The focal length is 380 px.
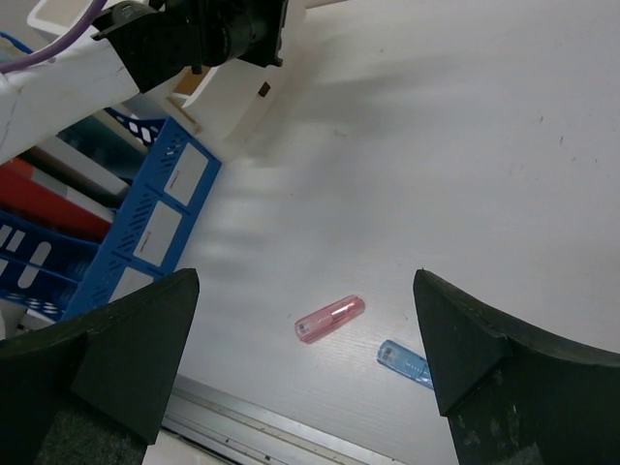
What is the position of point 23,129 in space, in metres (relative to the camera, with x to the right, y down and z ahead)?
(-0.242, -0.083, 0.308)

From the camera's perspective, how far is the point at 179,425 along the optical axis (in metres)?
0.478

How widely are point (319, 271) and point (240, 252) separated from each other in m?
0.134

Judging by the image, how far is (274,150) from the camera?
613 mm

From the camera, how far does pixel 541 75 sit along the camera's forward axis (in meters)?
0.474

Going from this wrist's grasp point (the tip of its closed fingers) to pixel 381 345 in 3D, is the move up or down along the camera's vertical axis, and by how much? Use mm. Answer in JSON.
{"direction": "down", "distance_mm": 106}

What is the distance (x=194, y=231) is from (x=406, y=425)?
1.379 feet

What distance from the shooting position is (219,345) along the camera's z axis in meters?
0.502

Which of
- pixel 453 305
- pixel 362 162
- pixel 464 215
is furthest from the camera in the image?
pixel 362 162

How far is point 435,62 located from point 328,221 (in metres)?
0.284

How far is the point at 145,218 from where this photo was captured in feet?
1.781

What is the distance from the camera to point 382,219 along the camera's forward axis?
0.480 meters

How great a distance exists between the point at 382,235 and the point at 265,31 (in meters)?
0.282

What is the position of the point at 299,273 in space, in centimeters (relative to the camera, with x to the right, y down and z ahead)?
(-2.4, 5.7, 49.7)

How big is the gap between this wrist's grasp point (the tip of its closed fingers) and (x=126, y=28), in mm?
304

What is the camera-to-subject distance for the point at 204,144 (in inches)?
24.12

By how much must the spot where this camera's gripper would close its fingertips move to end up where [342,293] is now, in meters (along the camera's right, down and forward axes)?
(0.035, 0.057, 0.312)

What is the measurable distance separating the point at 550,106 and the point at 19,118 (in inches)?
21.38

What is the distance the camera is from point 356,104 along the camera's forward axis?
0.582 m

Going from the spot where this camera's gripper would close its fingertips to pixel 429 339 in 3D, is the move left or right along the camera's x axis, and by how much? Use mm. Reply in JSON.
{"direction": "right", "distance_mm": 43}

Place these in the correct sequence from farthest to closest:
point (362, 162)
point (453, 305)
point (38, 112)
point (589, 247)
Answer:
point (362, 162)
point (589, 247)
point (38, 112)
point (453, 305)

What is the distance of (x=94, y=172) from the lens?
1.575 ft

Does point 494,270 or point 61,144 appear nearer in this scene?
point 494,270

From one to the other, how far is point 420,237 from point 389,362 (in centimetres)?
14.7

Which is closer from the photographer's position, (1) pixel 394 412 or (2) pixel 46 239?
(1) pixel 394 412

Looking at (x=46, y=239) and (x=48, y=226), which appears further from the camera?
(x=46, y=239)

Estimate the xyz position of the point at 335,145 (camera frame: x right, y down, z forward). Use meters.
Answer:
(0.025, -0.124, 0.563)
